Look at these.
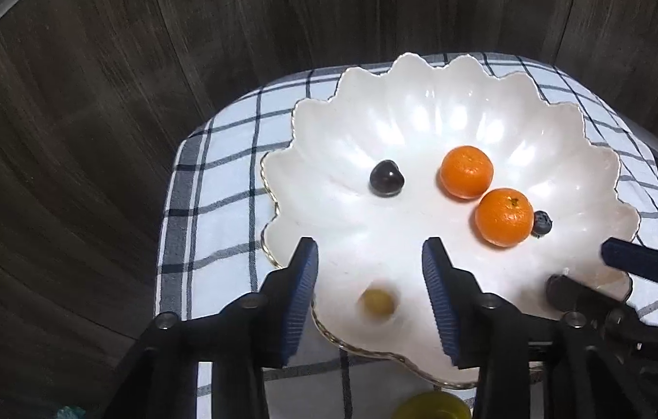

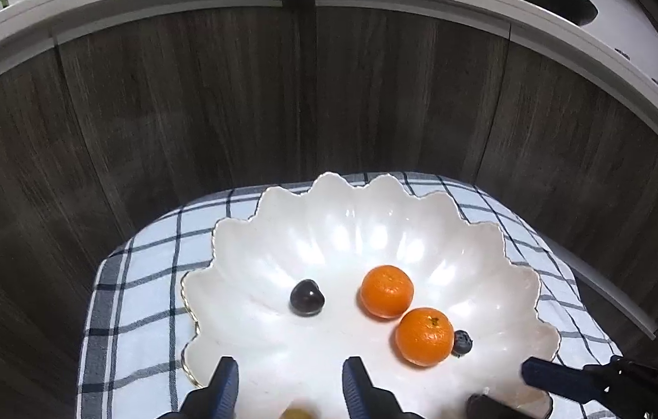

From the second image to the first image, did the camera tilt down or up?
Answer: down
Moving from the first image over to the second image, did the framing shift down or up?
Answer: up
